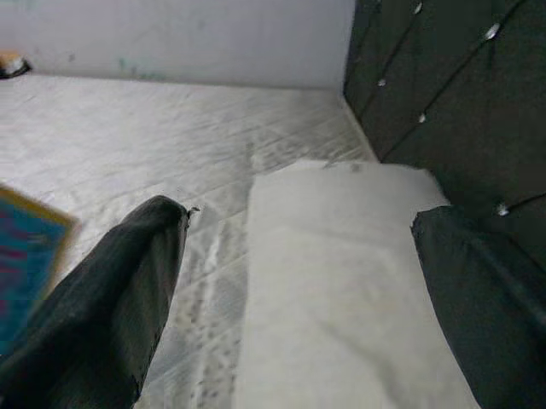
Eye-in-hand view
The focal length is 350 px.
Can you tell how far pixel x=309, y=276 is from the camera?
approx. 39 cm
Let me know the depth of pixel x=462, y=263.
approx. 8 cm
Does pixel x=434, y=93 sit beyond the 80 cm mark from the camera? (Y/N)
N
What is the distance between the camera and pixel x=516, y=220?
approx. 42 cm
